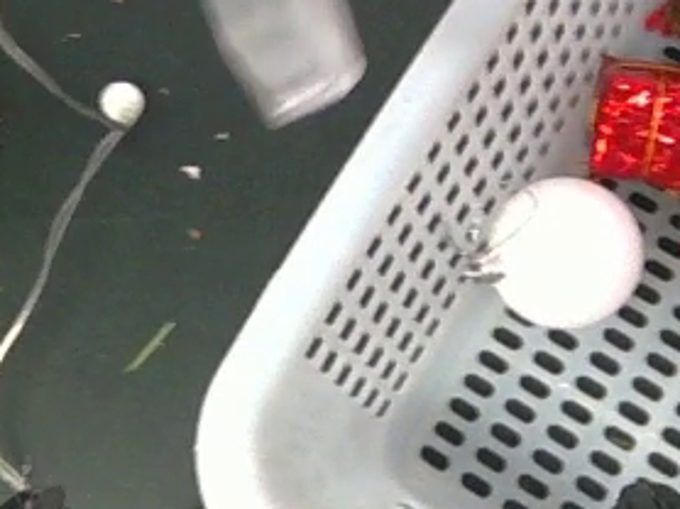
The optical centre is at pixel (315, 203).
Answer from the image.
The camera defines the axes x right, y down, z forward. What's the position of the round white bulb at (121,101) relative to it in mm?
(-76, -40, 376)
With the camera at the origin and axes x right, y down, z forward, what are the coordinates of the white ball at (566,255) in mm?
(76, 16, 290)
